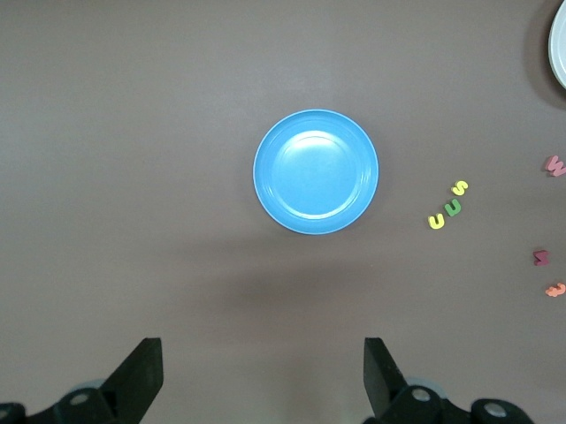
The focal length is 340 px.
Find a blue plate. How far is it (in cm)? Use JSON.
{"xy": [316, 172], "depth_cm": 55.9}
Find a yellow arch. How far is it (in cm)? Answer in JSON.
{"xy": [436, 221], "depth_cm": 58.0}
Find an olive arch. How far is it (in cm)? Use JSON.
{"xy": [452, 208], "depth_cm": 57.5}
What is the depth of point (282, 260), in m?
0.588
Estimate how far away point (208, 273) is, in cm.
59.1
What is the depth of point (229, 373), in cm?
62.1
